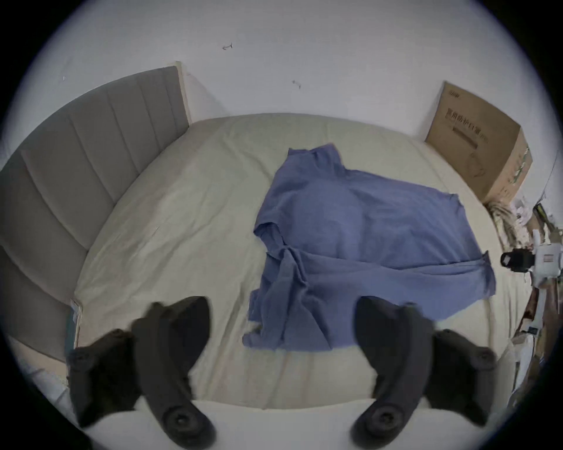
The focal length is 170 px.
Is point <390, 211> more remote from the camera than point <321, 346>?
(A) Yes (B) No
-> A
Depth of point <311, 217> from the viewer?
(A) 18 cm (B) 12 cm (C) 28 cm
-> C
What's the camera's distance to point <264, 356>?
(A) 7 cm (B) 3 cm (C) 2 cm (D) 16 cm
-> D
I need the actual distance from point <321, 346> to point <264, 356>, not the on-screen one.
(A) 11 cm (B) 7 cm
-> B
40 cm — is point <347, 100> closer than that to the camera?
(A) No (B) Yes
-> A
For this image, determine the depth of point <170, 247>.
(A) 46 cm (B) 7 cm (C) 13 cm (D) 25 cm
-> D
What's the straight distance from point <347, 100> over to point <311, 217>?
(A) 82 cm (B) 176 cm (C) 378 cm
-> A
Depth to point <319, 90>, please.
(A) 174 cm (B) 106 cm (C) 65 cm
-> C
